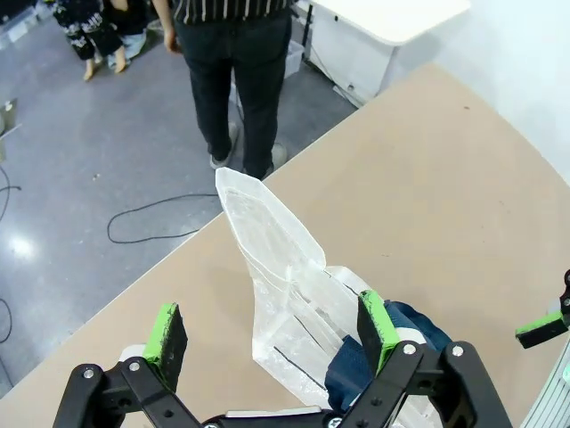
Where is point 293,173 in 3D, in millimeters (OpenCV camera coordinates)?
(3, -88, 495)

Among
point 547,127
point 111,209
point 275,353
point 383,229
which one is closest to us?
point 275,353

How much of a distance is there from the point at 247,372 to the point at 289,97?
1718 millimetres

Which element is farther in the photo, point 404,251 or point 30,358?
point 30,358

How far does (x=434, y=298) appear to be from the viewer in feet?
1.40

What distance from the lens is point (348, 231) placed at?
462 mm

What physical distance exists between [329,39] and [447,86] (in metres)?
1.28

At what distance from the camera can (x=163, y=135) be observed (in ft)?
5.23

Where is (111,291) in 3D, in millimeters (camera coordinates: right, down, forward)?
(-808, 273, 1275)

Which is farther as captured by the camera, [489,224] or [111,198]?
[111,198]

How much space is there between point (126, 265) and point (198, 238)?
1076mm

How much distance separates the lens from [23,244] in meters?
1.32

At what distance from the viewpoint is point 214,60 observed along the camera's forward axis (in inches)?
34.15

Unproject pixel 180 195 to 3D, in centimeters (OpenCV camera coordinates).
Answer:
(-52.8, -16.4, 146.1)

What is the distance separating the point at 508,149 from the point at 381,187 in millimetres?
326

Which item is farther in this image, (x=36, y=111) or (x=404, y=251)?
(x=36, y=111)

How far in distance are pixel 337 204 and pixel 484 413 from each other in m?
0.42

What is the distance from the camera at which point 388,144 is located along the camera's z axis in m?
0.53

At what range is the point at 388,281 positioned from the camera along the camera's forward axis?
1.426 ft

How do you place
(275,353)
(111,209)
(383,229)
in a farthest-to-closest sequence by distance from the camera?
(111,209), (383,229), (275,353)

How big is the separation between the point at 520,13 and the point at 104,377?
1363 millimetres

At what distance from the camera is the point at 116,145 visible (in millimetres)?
1561

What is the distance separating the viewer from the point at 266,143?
1252mm
